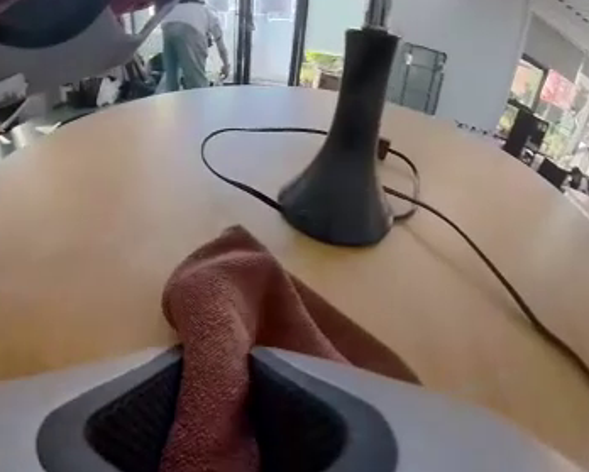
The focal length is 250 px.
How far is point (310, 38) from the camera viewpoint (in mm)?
2884

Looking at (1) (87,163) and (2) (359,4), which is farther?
(2) (359,4)

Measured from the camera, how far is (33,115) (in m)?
2.132

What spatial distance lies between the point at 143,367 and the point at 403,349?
0.403 feet

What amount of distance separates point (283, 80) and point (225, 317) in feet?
12.707

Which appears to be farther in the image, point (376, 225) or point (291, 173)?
point (291, 173)

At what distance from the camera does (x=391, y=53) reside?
13.1 centimetres

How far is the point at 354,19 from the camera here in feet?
8.883

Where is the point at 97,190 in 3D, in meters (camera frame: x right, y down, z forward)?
(-0.173, -0.041, 0.182)

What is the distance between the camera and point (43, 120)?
2.109 m

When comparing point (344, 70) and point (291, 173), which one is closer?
point (344, 70)

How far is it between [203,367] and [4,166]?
0.367 metres

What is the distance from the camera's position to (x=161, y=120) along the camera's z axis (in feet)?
1.096

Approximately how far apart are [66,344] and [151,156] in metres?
0.216

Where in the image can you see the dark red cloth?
(231, 298)

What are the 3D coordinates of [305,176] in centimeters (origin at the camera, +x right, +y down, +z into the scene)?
(0.9, -4.4, 19.2)

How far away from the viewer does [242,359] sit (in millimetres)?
94

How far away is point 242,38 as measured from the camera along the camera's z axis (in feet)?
9.334
